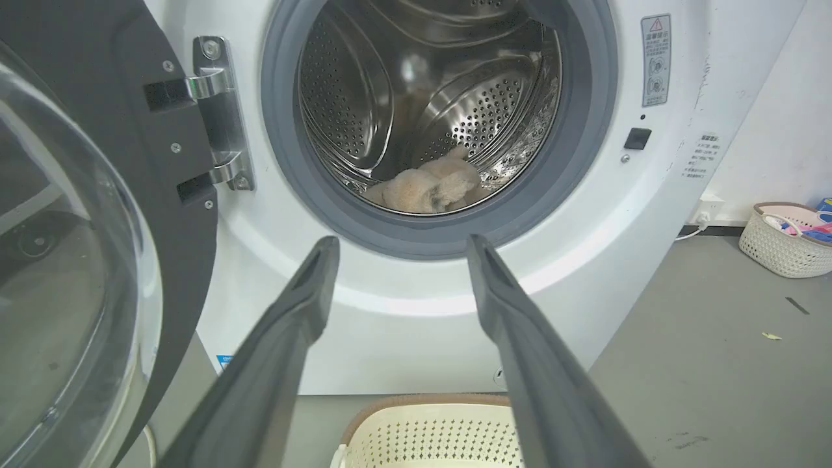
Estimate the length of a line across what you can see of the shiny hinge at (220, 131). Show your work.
Actual span ≈ 14.0 cm
Edge pixels: (202, 35), (232, 189)
Span in pixels = √((232 − 202)² + (189 − 35)²) = 157 px
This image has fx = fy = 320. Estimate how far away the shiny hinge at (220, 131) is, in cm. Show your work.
Depth = focal length × actual span ÷ span in pixels = 320 × 14.0 ÷ 157 = 28.5 cm
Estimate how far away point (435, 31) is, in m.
0.578
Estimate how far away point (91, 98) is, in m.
0.177
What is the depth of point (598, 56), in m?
0.274
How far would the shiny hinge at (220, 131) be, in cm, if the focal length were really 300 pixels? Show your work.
Depth = focal length × actual span ÷ span in pixels = 300 × 14.0 ÷ 157 = 26.8 cm
